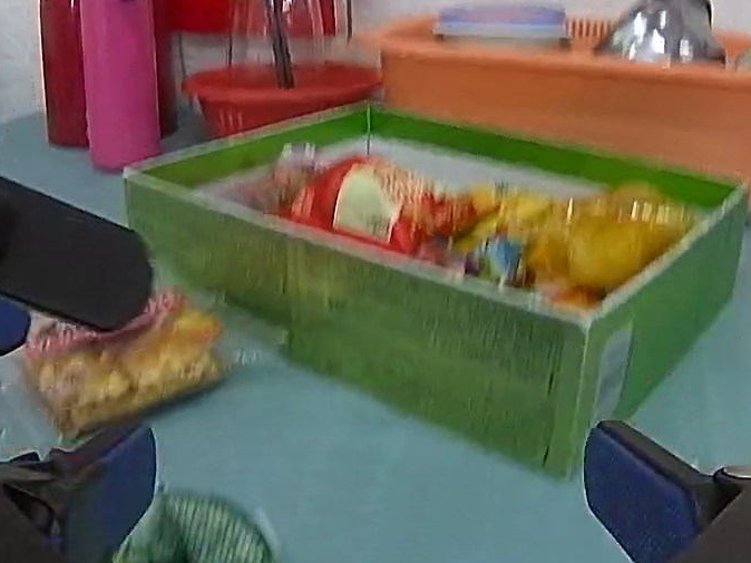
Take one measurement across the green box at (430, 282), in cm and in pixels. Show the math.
True span ≈ 29.5 cm
Edges: (129, 220), (696, 337)
Apparent span = sqrt((696 - 129)^2 + (337 - 220)^2) = 579 px
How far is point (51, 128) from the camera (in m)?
0.775
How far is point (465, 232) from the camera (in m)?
0.403
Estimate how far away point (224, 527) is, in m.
0.233
